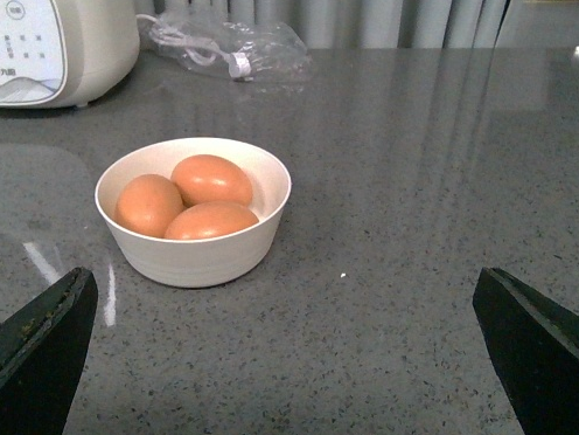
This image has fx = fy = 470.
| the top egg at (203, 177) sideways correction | 32 millimeters to the left. |
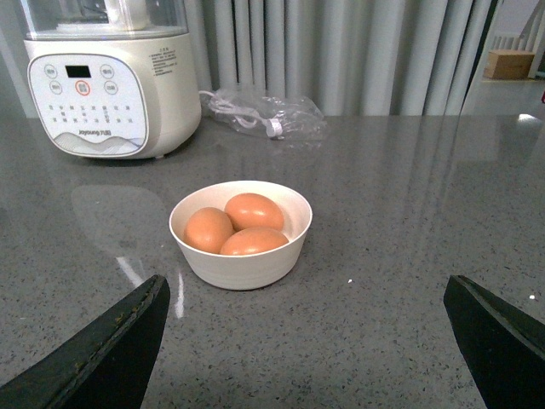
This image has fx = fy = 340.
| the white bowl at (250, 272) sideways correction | 25 millimeters to the left. |
